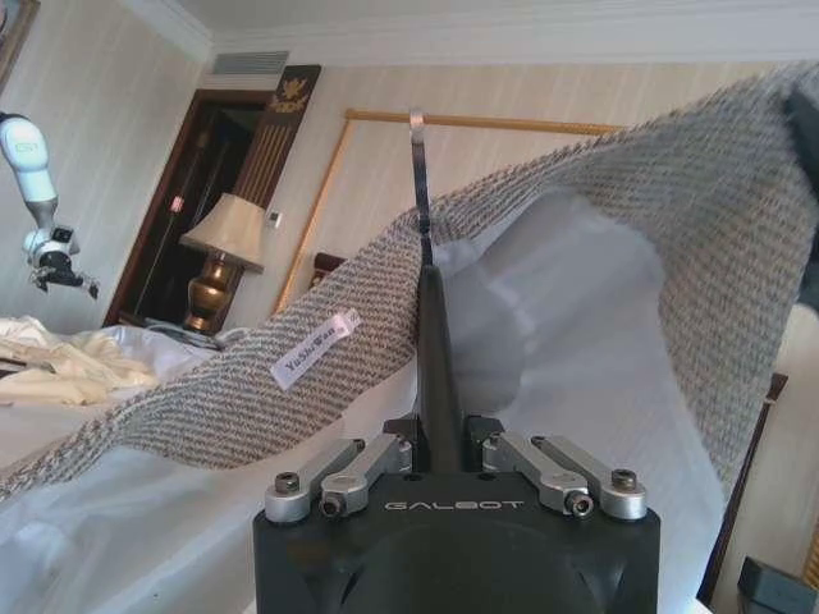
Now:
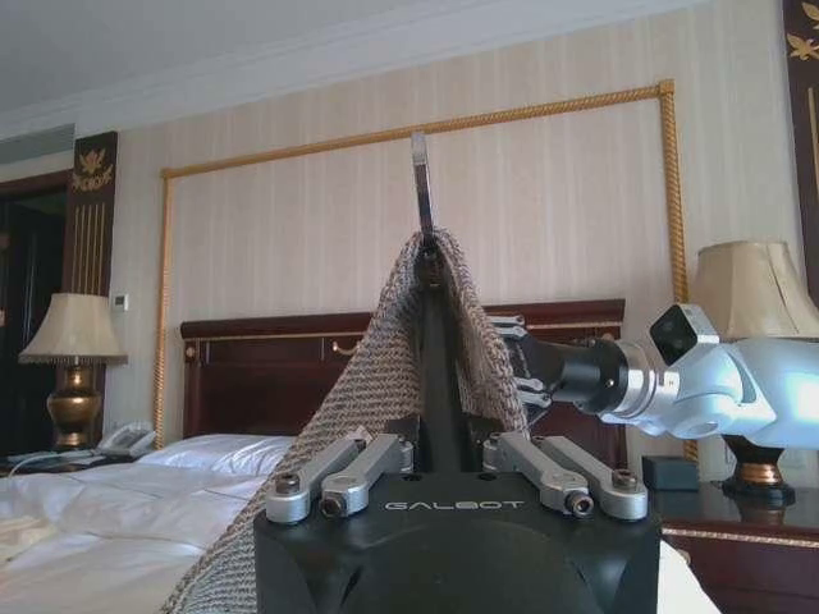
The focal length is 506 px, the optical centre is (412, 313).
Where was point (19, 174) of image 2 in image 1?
[232, 86]
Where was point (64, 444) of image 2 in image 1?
[190, 324]
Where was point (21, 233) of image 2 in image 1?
[217, 137]
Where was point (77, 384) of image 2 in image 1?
[216, 277]
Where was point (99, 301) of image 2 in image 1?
[257, 211]
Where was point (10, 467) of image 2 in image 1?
[145, 325]
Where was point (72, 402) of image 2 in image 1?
[207, 291]
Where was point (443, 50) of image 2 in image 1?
[665, 52]
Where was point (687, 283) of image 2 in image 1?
out of view
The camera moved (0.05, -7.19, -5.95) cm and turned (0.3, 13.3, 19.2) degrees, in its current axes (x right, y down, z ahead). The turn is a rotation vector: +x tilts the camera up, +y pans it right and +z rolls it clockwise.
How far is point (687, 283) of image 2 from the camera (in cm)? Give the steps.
In image 1: out of view, so can't triangulate
Estimated depth ≈ 177.6 cm
